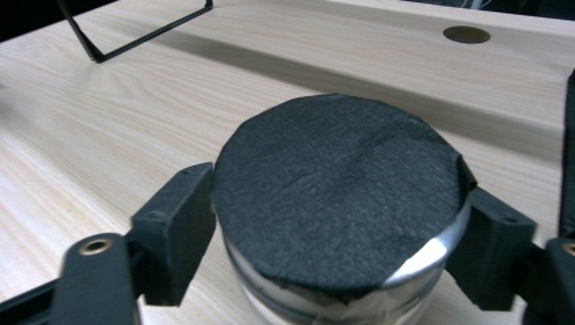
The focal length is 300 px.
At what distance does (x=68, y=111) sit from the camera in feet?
0.93

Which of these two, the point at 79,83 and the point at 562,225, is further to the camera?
the point at 79,83

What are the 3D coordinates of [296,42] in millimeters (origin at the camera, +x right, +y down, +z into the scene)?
(11, -143, 353)

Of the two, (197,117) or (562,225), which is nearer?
(562,225)

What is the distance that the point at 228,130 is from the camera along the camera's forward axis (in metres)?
0.24

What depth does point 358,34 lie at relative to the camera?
35.7cm

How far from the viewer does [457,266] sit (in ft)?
0.26

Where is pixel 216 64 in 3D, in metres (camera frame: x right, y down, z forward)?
(-0.079, -0.109, 0.328)

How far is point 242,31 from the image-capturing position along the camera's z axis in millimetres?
385

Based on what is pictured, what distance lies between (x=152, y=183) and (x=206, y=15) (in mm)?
329

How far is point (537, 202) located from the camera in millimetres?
177

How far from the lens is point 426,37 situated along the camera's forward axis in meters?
0.34

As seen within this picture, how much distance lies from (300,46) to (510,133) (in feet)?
0.74

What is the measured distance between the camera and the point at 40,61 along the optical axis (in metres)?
0.37

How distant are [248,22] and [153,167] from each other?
27.7cm

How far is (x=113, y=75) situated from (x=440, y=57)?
13.99 inches

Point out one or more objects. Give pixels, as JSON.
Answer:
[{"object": "black-covered lid", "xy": [339, 197]}]
